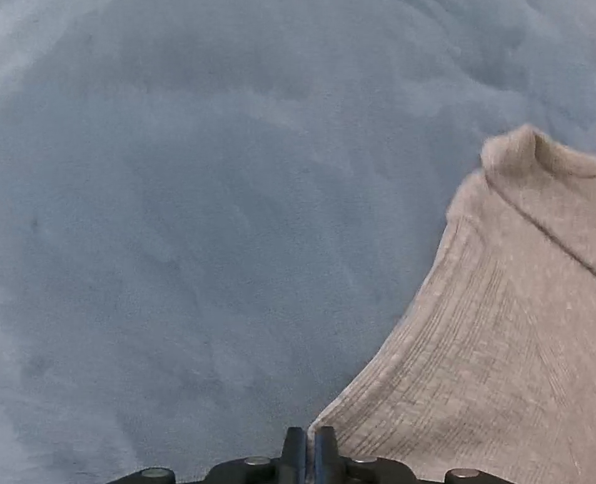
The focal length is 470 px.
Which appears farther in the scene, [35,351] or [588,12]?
[588,12]

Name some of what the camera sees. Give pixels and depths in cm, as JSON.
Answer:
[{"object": "grey shirt", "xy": [564, 346], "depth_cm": 23.0}, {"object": "blue bed", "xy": [189, 177], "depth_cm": 26.3}]

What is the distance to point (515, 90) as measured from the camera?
1.212ft

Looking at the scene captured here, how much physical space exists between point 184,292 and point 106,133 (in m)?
0.129

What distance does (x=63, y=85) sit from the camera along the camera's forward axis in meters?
0.301

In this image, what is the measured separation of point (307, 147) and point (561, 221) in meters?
0.172

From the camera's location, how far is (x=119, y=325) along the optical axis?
21.0 centimetres

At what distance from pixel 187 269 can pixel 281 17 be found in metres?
0.270

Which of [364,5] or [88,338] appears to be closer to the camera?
[88,338]

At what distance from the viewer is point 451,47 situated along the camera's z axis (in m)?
0.393

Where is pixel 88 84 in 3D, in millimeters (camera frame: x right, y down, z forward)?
(-150, -120, 302)

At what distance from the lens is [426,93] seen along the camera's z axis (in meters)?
0.349

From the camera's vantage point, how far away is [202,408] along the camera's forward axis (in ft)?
0.633

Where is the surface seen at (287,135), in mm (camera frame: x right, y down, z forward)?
(-7, -69, 294)

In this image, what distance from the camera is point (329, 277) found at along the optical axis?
0.242 m

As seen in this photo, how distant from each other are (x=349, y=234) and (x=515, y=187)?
0.397ft

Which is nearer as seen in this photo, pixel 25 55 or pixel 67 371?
pixel 67 371

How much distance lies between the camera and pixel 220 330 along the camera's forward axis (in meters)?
0.215
